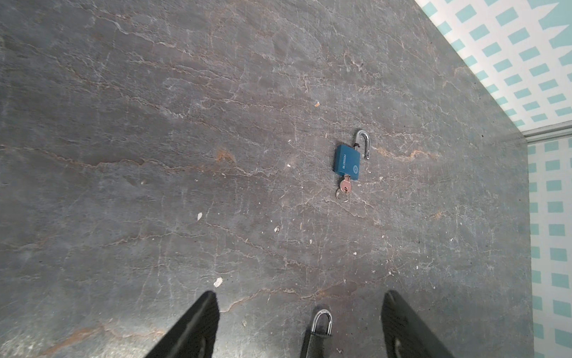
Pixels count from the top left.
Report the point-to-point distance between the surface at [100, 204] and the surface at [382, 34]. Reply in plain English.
Just about 17.5 inches.
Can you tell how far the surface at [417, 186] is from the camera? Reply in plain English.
15.3 inches.
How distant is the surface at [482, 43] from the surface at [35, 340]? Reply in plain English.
About 32.5 inches apart.
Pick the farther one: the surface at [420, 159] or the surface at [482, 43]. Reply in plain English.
The farther one is the surface at [482, 43].
